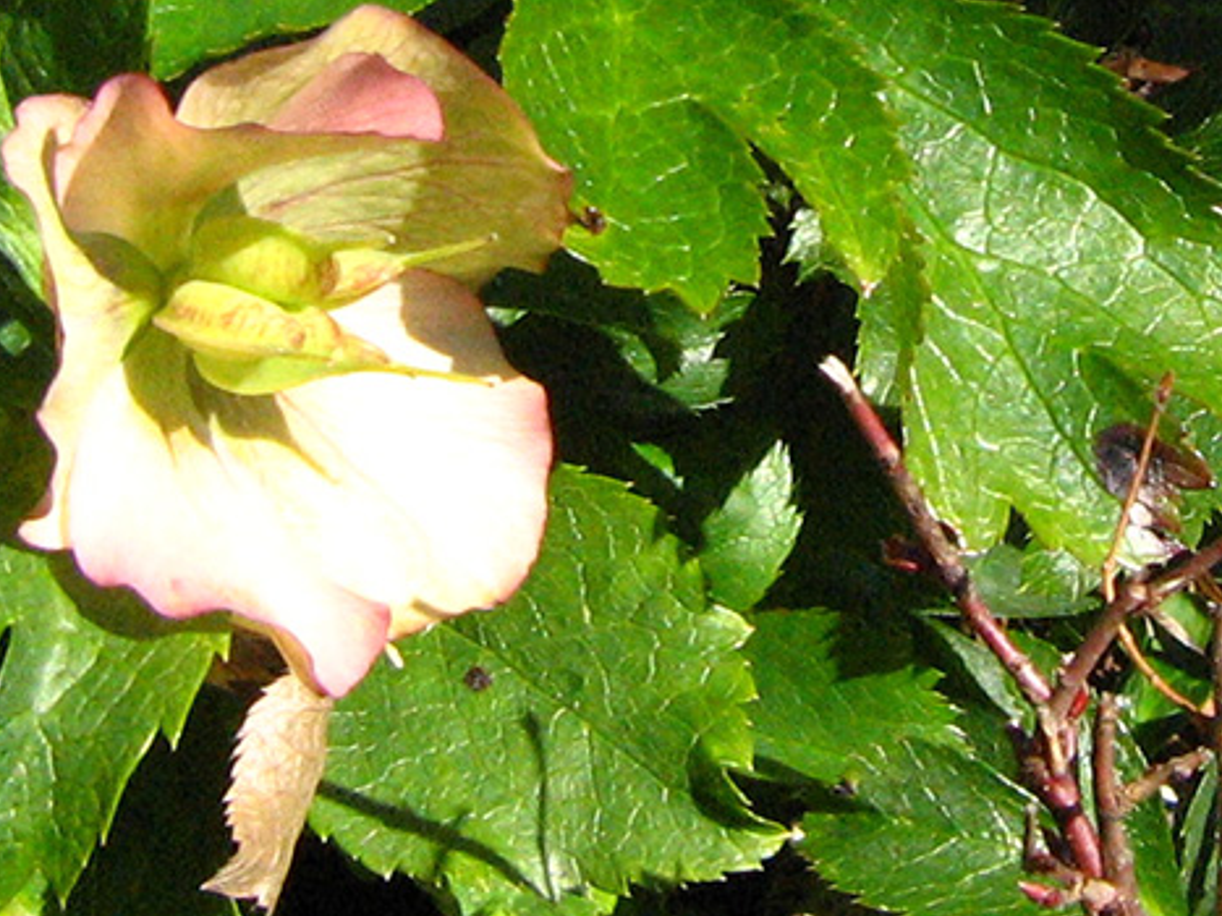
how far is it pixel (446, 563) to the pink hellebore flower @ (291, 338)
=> ~36 mm.
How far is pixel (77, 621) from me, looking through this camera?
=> ~349 mm.
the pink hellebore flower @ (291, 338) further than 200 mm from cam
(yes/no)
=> Yes.
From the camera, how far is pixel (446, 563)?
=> ~349 mm.
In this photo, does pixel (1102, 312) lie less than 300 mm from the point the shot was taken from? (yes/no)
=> No.
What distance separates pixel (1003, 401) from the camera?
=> ~379 mm.
